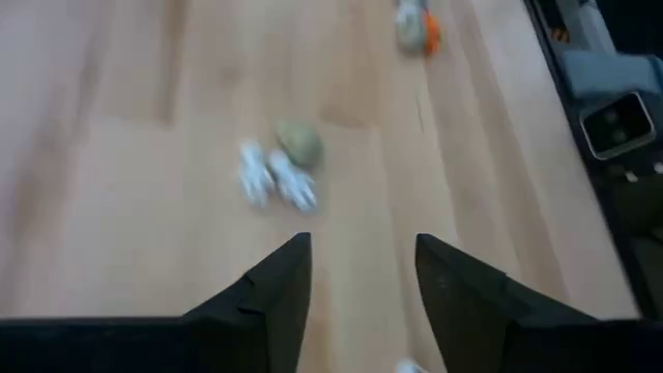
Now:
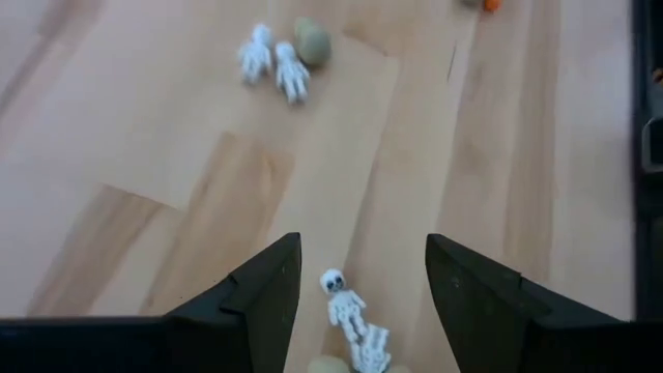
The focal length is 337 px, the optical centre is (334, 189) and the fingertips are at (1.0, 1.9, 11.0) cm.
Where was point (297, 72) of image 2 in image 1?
[302, 181]
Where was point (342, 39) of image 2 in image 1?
[322, 127]
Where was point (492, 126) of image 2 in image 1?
[472, 163]
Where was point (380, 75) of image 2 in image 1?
[367, 149]
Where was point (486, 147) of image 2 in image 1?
[475, 185]
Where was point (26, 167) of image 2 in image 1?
out of view
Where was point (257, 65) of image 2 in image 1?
[260, 186]
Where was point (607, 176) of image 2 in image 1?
[568, 171]
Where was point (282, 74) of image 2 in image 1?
[287, 187]
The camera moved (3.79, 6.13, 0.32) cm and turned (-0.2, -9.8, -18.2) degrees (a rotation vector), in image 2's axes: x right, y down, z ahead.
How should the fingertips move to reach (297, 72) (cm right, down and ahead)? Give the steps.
Match in image 1: (302, 181)
Lens distortion: small
Without the rotation = (302, 181) rotated by (0.2, 9.8, 18.2) degrees = (363, 179)
Disparity in y = 179 - 72 = 107 px
Pixels from centre = 179 - 189 = -10 px
Depth = (focal length · move down - pixels from centre · move ahead) / disparity = (337 · 6.13 - (-10) · 0.32) / 107 = (2065.81 - (-3.2)) / 107 = 2069.01 / 107 = 19.3 cm
Right of the camera = (x - centre x) · depth / focal length = (297 - 334) · 19.3 / 337 = -2.1 cm
Down from the camera = (y - centre y) · depth / focal length = (72 - 189) · 19.3 / 337 = -6.7 cm
Offset = (right, down, depth) - fingertips = (-2.1, -6.7, 19.3) - (1.0, 1.9, 11.0) = (-3.1, -8.6, 8.3) cm
Between the fingers? no
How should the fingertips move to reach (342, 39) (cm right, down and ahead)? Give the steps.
Match in image 1: (322, 127)
Lens distortion: small
Without the rotation = (322, 127) rotated by (0.2, 9.8, 18.2) degrees = (400, 133)
Disparity in y = 133 - 39 = 94 px
Pixels from centre = 133 - 189 = -56 px
Depth = (focal length · move down - pixels from centre · move ahead) / disparity = (337 · 6.13 - (-56) · 0.32) / 94 = (2065.81 - (-17.92)) / 94 = 2083.73 / 94 = 22.2 cm
Right of the camera = (x - centre x) · depth / focal length = (342 - 334) · 22.2 / 337 = 0.5 cm
Down from the camera = (y - centre y) · depth / focal length = (39 - 189) · 22.2 / 337 = -9.9 cm
Offset = (right, down, depth) - fingertips = (0.5, -9.9, 22.2) - (1.0, 1.9, 11.0) = (-0.5, -11.8, 11.2) cm
Between the fingers? no
